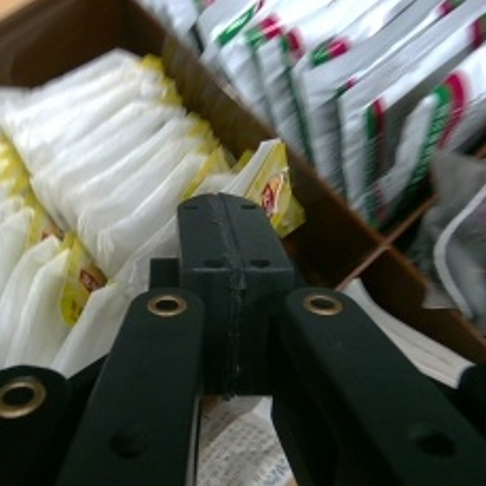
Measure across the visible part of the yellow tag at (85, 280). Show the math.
Actual size ≈ 1.2 cm
Endpoints: (65, 279), (103, 282)
Apparent size = √((103 - 65)² + (282 - 279)²) = 38 px
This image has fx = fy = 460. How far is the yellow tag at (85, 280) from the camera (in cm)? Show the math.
Distance from the camera = focal length × actual size / apparent size = 460 × 1.2 / 38 = 14.5 cm
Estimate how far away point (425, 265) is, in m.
0.13
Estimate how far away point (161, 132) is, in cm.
15.8
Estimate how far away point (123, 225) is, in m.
0.15
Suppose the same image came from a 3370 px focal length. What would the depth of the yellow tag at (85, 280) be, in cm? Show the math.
Distance from the camera = focal length × actual size / apparent size = 3370 × 1.2 / 38 = 106.4 cm
